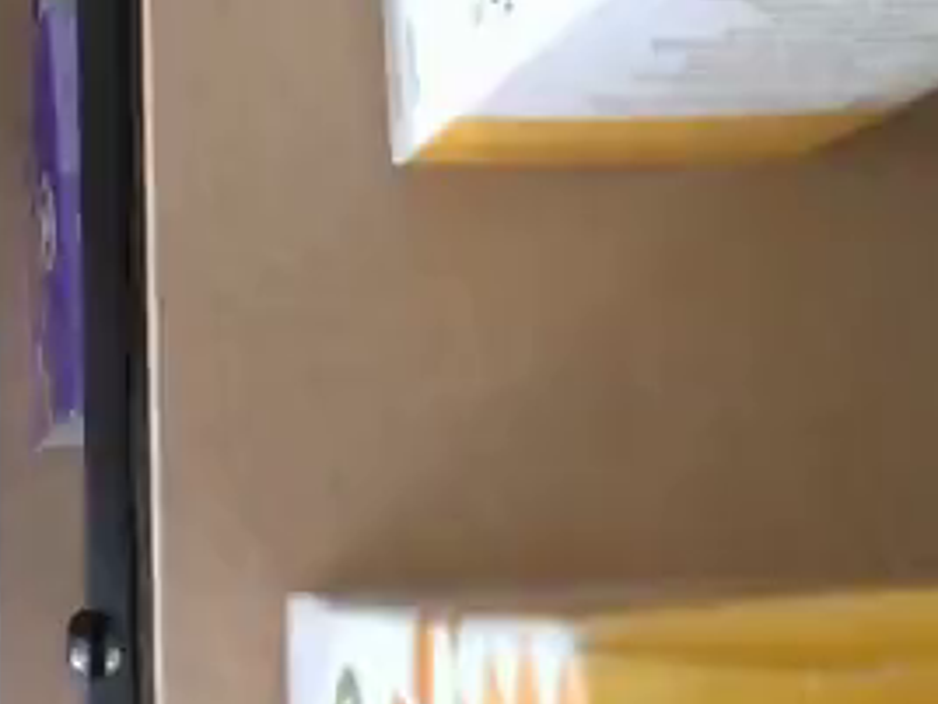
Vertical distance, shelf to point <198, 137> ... 0.0 inches
